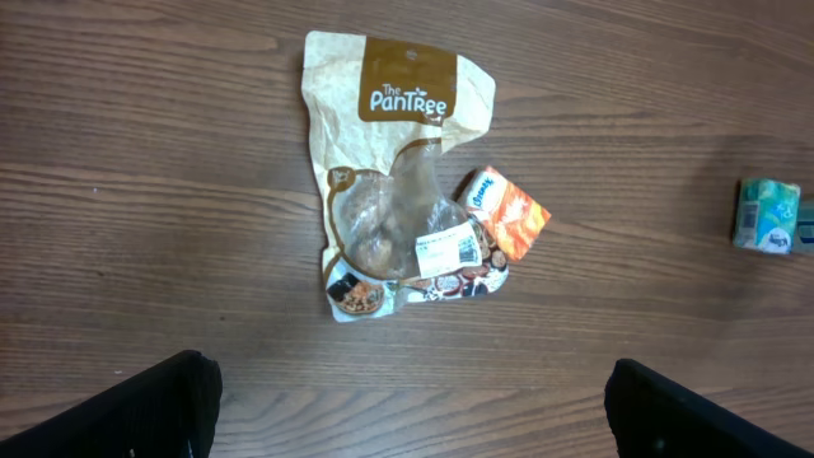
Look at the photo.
Question: Which side of the frame must the orange packet @ (513, 216) be shifted toward so it is in line with the gripper?
Answer: left

Question: Moving left or right — which one takes the gripper toward the white barcode label @ (448, 249)?
Answer: right

